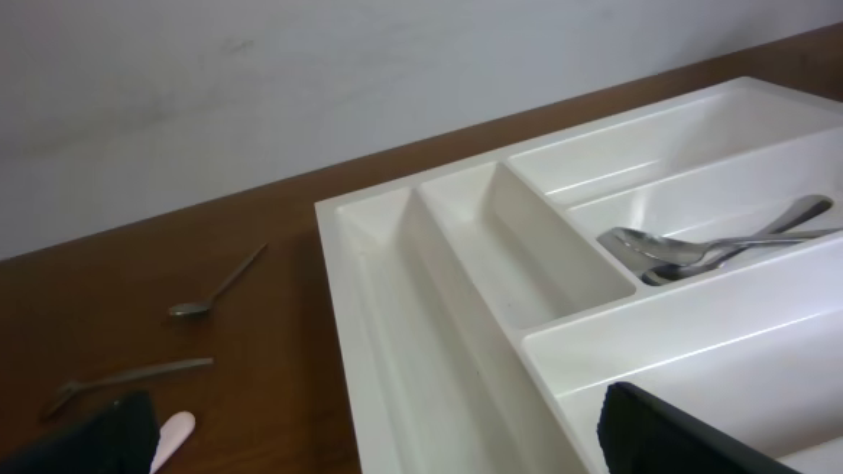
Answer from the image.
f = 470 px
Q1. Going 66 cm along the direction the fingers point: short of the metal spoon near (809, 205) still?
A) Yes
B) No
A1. B

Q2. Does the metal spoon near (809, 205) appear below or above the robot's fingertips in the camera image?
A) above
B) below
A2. A

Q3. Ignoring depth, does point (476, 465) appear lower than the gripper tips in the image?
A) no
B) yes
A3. B

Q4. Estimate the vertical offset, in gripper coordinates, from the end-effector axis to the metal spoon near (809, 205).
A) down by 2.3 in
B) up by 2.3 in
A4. A

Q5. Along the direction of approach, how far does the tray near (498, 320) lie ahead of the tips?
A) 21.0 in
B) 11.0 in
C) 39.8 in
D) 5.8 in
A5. D

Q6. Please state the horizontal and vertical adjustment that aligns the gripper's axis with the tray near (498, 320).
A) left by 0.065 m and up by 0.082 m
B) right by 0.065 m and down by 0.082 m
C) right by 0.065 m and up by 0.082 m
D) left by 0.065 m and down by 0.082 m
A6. B

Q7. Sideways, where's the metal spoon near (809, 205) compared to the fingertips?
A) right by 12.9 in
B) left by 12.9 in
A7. A

